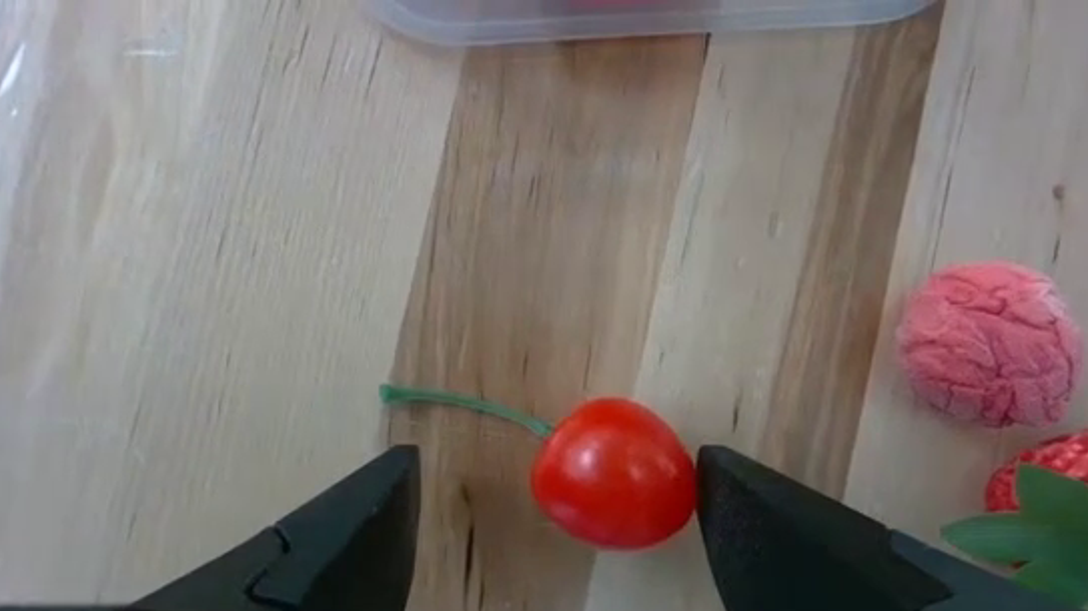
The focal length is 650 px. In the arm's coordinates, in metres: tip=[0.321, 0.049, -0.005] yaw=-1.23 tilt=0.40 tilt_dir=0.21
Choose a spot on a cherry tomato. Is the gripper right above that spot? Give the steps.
Cherry tomato: at (612, 477)
Spot straight below the gripper: (572, 480)
Error right in the picture ≈ 0.005 m
Error up in the picture ≈ 0.001 m
Picture right, in the arm's axes = (cos(yaw), sin(yaw)) = (cos(-1.23), sin(-1.23)) = (0.334, -0.942)
Picture up, in the arm's axes = (-sin(yaw), cos(yaw)) = (0.942, 0.334)
Move = error right × picture right + error up × picture up = 0.005 × (0.334, -0.942) + 0.001 × (0.942, 0.334) = (0.003, -0.004) m
New position = tip + move = (0.321, 0.049) + (0.003, -0.004) = (0.324, 0.045) m
Distance to move = √(0.003² + (-0.004)²) = 0.005 m
Lined up (within 0.02 m)? 0.005 < 0.02, so yes
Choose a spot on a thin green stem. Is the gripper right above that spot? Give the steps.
Thin green stem: at (393, 393)
Spot straight below the gripper: (572, 480)
Error right in the picture ≈ -0.030 m
Error up in the picture ≈ 0.015 m
Picture right, in the arm's axes = (cos(yaw), sin(yaw)) = (cos(-1.23), sin(-1.23)) = (0.334, -0.942)
Picture up, in the arm's axes = (-sin(yaw), cos(yaw)) = (0.942, 0.334)
Move = error right × picture right + error up × picture up = -0.030 × (0.334, -0.942) + 0.015 × (0.942, 0.334) = (0.004, 0.033) m
New position = tip + move = (0.321, 0.049) + (0.004, 0.033) = (0.325, 0.082) m
Distance to move = √(0.004² + 0.033²) = 0.033 m
Lined up (within 0.02 m)? 0.033 ≥ 0.02, so no
